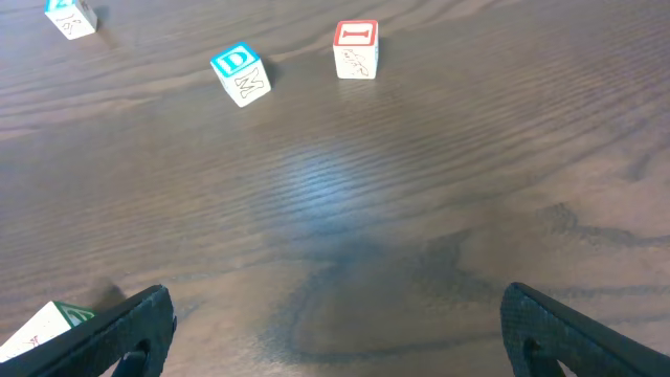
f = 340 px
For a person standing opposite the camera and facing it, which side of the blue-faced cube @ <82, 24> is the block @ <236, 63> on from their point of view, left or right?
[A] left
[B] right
[A] left
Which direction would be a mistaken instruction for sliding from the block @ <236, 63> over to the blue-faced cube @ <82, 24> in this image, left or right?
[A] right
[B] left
[A] right
